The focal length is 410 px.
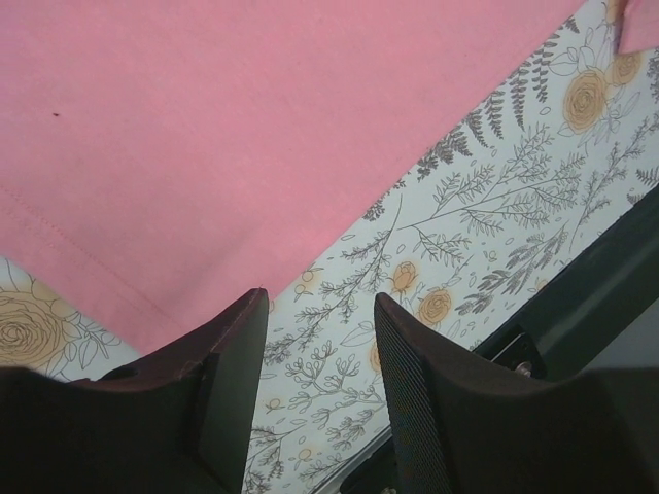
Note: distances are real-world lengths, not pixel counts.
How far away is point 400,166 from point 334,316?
10.0cm

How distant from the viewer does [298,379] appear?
260mm

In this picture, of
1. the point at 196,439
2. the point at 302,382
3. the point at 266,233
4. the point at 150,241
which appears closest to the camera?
the point at 196,439

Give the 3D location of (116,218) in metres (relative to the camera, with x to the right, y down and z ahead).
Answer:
(-0.097, -0.015, 0.190)

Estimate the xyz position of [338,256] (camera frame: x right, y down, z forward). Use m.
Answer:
(0.010, 0.004, 0.241)

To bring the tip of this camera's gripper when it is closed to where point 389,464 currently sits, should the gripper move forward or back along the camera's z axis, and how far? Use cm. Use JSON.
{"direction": "back", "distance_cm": 3.8}

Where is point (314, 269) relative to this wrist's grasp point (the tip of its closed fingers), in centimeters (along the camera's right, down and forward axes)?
(-0.3, -0.7, 8.9)

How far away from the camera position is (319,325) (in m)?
0.253

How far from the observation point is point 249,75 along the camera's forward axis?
19.1 cm

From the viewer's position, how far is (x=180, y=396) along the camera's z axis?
0.062 m

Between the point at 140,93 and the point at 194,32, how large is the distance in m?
0.036

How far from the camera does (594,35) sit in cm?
25.8

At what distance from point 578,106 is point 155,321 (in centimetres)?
30.2

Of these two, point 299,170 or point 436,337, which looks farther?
point 299,170

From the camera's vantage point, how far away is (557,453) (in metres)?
0.039

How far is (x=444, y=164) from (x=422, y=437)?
0.659ft

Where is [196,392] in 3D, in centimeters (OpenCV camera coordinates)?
(-2.2, 2.5, 6.9)

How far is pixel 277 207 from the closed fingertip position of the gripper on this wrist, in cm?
8.3

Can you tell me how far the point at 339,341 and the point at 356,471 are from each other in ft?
0.415

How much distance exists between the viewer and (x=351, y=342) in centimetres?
26.6

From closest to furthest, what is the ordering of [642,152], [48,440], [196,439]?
[48,440], [196,439], [642,152]

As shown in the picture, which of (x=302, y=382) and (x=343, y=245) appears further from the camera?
(x=302, y=382)

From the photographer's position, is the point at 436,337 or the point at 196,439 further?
the point at 436,337

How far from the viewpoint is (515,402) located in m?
0.043

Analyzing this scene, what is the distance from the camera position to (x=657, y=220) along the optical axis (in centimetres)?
35.0

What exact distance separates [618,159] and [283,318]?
280mm

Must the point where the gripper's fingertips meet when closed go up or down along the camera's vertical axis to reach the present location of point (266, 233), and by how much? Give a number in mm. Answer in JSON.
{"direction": "up", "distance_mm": 28}
